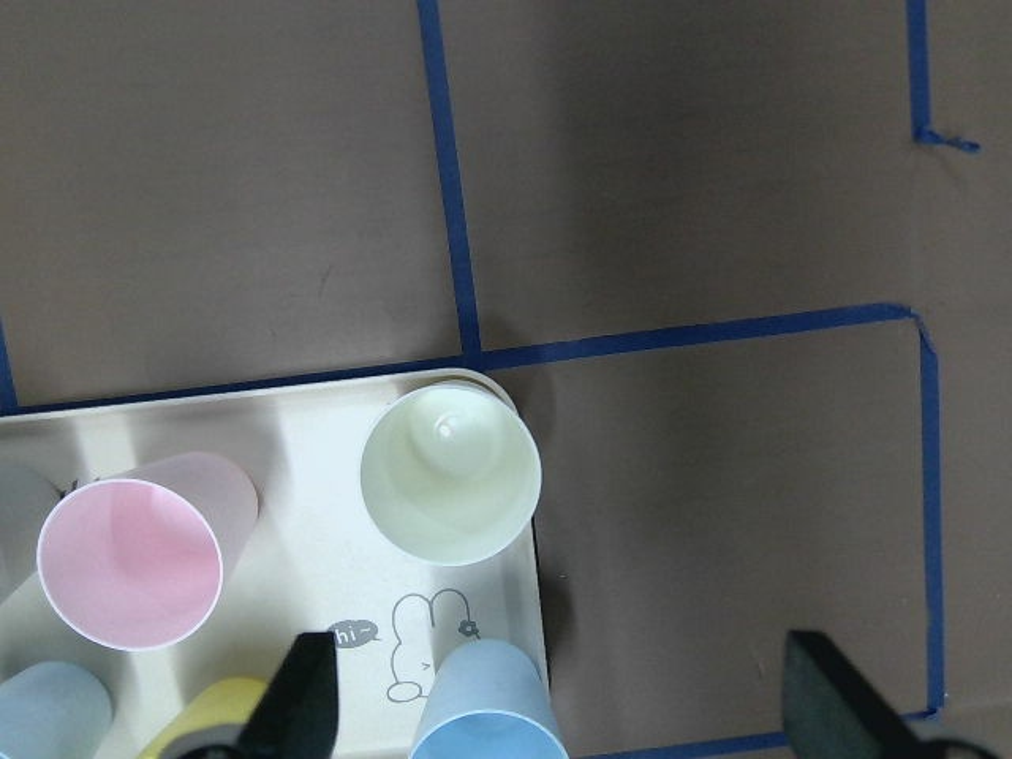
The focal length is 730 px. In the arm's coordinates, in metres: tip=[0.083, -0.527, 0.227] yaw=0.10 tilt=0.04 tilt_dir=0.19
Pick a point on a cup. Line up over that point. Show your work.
Cup: pixel (143, 546)
Where the gripper would land: (527, 470)
Gap right in the picture ~ -0.190 m
Gap up in the picture ~ -0.042 m
Picture right, in the arm's axes = (cos(yaw), sin(yaw)) = (cos(0.10), sin(0.10)) = (0.995, 0.100)
Picture up, in the arm's axes = (-sin(yaw), cos(yaw)) = (-0.100, 0.995)
Move = gap right * picture right + gap up * picture up = -0.190 * (0.995, 0.100) + (-0.042) * (-0.100, 0.995) = (-0.185, -0.061) m
Target = tip + move = (0.083, -0.527) + (-0.185, -0.061) = (-0.102, -0.588) m
Length of the move = sqrt((-0.185)**2 + (-0.061)**2) = 0.195 m
Lined up already (within 0.02 m)? 0.195 >= 0.02, so no
